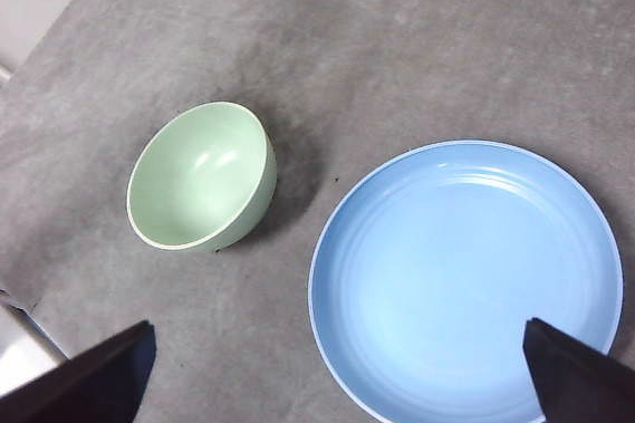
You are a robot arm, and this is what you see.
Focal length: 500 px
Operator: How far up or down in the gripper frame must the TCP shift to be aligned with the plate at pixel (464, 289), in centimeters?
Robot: 9.8 cm down.
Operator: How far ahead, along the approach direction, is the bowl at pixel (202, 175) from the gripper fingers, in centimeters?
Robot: 34.6 cm.
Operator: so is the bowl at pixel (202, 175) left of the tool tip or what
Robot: Yes.
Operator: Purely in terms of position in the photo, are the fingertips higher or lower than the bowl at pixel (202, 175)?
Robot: Lower.
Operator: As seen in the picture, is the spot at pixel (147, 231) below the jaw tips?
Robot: No.
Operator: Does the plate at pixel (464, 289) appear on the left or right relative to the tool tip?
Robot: Right.
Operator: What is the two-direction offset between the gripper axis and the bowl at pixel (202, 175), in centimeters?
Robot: 12.7 cm left / 6.3 cm down.
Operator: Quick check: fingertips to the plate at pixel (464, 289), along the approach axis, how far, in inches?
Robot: 7.7 in.
